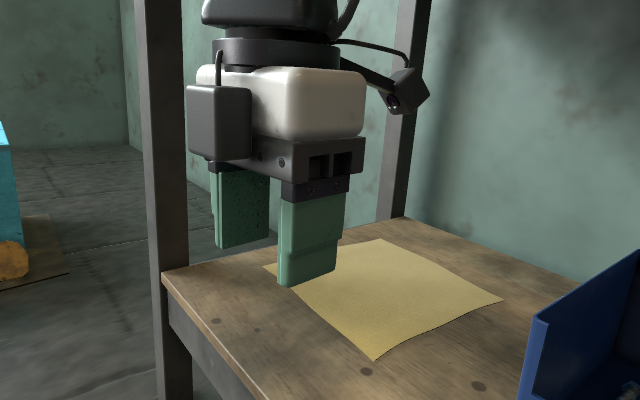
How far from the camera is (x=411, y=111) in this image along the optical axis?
0.278m

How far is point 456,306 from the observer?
1.731ft

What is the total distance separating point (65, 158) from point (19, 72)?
56.2 cm

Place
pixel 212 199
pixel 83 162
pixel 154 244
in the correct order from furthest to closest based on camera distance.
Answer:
pixel 83 162
pixel 154 244
pixel 212 199

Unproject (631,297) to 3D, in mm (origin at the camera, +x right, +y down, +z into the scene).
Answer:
(325, 102, 430)

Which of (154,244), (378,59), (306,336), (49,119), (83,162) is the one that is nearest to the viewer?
(306,336)

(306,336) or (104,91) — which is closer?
(306,336)

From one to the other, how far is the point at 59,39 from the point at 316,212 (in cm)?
277.8

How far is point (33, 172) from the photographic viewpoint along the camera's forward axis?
193.8 centimetres

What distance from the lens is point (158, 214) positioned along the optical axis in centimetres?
54.6

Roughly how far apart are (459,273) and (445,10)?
50.9 cm

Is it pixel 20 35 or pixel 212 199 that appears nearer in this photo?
pixel 212 199

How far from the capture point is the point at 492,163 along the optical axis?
76.2cm

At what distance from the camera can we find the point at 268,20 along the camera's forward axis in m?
0.192

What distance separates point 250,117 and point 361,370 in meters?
0.295

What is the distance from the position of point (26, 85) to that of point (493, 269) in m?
2.673

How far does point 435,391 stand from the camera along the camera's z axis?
1.251 feet

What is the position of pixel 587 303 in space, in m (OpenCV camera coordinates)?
(0.226, 0.087, 0.347)

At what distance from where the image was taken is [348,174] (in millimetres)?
229

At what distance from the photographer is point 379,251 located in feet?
2.239

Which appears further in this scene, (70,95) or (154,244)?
(70,95)

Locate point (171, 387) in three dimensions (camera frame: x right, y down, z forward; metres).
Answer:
(-0.227, 0.287, 0.630)

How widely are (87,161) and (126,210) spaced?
36.16 inches
